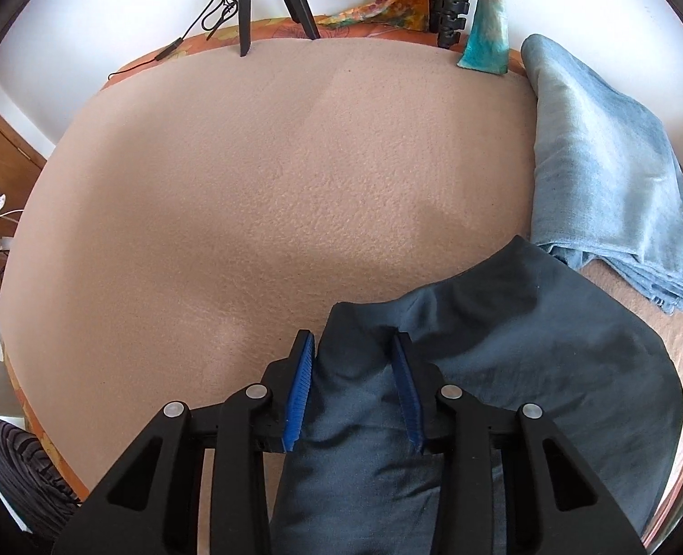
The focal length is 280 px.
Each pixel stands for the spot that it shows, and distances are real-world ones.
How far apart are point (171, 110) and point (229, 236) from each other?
197 millimetres

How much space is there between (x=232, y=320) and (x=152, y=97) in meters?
0.32

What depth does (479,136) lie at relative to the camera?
6.69 inches

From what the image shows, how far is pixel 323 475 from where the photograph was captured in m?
0.10

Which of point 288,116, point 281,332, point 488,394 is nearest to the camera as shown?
point 488,394

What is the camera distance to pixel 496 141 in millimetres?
168

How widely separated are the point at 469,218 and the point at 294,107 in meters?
0.16

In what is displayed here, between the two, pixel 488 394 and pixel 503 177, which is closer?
pixel 488 394

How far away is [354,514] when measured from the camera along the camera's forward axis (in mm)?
92

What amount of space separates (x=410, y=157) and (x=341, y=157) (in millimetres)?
46

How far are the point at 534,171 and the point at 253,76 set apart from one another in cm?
26.3

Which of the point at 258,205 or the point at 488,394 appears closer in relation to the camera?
the point at 488,394

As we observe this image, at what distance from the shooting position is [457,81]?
0.19 meters

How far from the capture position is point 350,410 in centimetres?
10.5

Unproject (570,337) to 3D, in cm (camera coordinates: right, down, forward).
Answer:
(10.6, 2.8, 9.6)

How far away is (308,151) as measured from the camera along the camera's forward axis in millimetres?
180

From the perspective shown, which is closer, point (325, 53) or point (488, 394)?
point (488, 394)

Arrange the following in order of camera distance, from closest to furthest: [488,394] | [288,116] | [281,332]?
[488,394]
[281,332]
[288,116]

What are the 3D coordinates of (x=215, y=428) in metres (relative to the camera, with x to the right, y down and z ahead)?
(-0.037, 0.044, 0.067)

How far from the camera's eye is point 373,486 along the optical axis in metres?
0.10

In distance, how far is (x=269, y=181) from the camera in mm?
177

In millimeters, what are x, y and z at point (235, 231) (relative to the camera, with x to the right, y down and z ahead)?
(-68, -29, 169)

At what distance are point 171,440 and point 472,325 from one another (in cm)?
11.7
